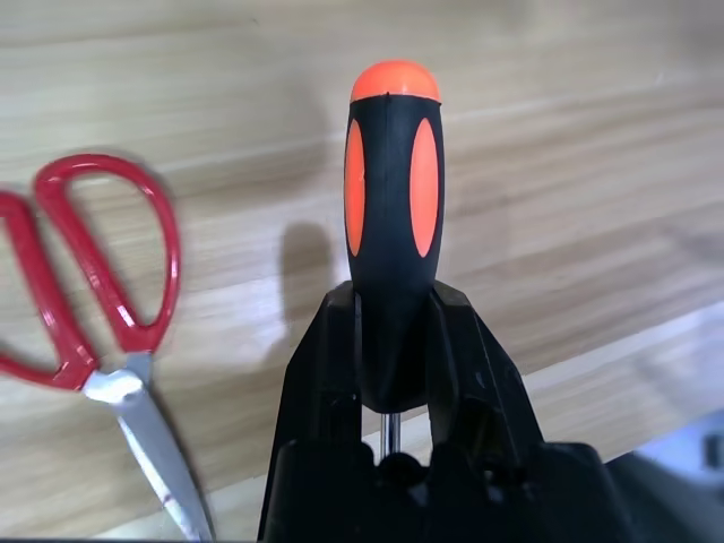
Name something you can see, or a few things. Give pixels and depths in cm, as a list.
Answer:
- red-handled scissors [103,284]: 18.2 cm
- screwdriver [393,216]: 11.0 cm

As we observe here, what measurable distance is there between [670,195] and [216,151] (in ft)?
0.857

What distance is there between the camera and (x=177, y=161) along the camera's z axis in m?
0.204

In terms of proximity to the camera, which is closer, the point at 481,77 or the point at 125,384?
the point at 125,384

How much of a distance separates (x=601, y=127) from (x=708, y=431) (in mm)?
179

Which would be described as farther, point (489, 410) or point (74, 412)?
point (74, 412)

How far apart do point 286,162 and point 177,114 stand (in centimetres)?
5.5

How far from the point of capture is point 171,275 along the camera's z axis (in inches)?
7.44

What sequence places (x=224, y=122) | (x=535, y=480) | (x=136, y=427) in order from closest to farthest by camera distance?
(x=535, y=480) < (x=136, y=427) < (x=224, y=122)

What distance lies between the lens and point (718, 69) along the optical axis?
0.297 metres

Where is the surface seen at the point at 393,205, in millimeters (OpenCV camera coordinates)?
(8, -16, 110)

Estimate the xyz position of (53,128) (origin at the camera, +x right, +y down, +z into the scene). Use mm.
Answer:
(-134, -62, 195)

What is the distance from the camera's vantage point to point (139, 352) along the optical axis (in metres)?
0.182

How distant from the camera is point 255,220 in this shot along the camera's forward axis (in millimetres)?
207

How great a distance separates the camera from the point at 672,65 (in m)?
0.288

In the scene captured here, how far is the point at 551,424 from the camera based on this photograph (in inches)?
8.58

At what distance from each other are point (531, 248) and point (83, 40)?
0.240 meters

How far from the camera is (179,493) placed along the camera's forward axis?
17.4cm
